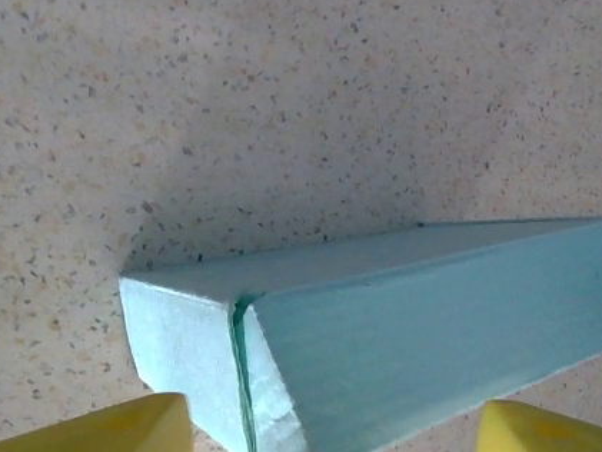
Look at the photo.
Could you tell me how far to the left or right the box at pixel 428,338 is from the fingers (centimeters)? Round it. 2cm to the right.
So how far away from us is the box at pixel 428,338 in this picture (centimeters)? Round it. Roughly 14cm.
